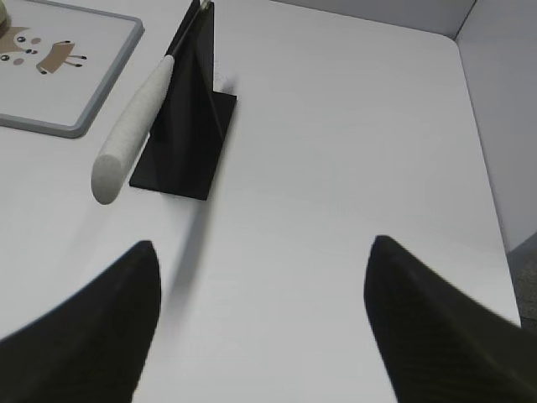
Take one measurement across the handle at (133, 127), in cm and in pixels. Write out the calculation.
True span ≈ 1.9 cm
Edges: (118, 120), (146, 134)
Span in pixels = √((146 - 118)² + (134 - 120)²) = 31 px
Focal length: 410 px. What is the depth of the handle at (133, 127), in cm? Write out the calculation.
Depth = focal length · true span / span in pixels = 410 · 1.9 / 31 = 25.1 cm
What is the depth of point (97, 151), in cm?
43.3
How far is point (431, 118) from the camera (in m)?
0.52
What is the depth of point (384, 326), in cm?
10.7
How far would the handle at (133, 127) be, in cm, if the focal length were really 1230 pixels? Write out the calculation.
Depth = focal length · true span / span in pixels = 1230 · 1.9 / 31 = 75.4 cm
